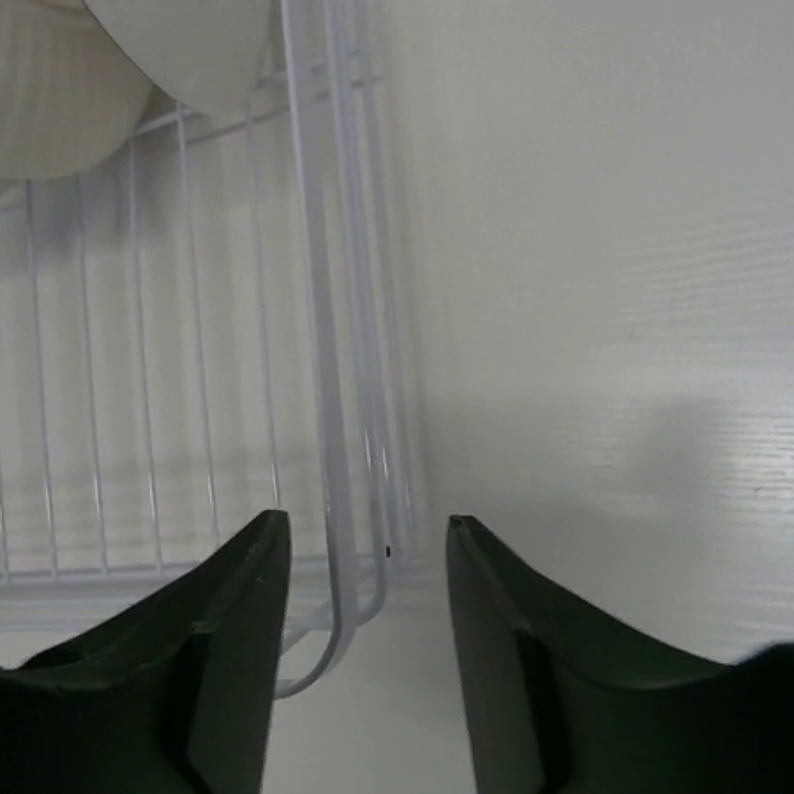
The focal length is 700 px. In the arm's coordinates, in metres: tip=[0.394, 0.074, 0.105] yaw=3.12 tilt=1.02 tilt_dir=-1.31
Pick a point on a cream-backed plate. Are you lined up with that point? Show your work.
Cream-backed plate: pixel (14, 89)
Spot straight below the gripper: (497, 520)
Error right in the picture ≈ -0.134 m
Error up in the picture ≈ 0.145 m
Picture right, in the arm's axes = (cos(yaw), sin(yaw)) = (cos(3.12), sin(3.12)) = (-1.000, 0.022)
Picture up, in the arm's axes = (-sin(yaw), cos(yaw)) = (-0.022, -1.000)
Move = error right × picture right + error up × picture up = -0.134 × (-1.000, 0.022) + 0.145 × (-0.022, -1.000) = (0.131, -0.148) m
Target = tip + move = (0.394, 0.074) + (0.131, -0.148) = (0.525, -0.074) m
Length of the move = √(0.131² + (-0.148)²) = 0.198 m
Lined up (within 0.02 m)? 0.198 ≥ 0.02, so no
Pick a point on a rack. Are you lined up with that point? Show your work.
Rack: pixel (120, 360)
Spot straight below the gripper: (497, 520)
Error right in the picture ≈ -0.178 m
Error up in the picture ≈ 0.074 m
Picture right, in the arm's axes = (cos(yaw), sin(yaw)) = (cos(3.12), sin(3.12)) = (-1.000, 0.022)
Picture up, in the arm's axes = (-sin(yaw), cos(yaw)) = (-0.022, -1.000)
Move = error right × picture right + error up × picture up = -0.178 × (-1.000, 0.022) + 0.074 × (-0.022, -1.000) = (0.176, -0.078) m
Target = tip + move = (0.394, 0.074) + (0.176, -0.078) = (0.570, -0.004) m
Length of the move = √(0.176² + (-0.078)²) = 0.193 m
Lined up (within 0.02 m)? 0.193 ≥ 0.02, so no
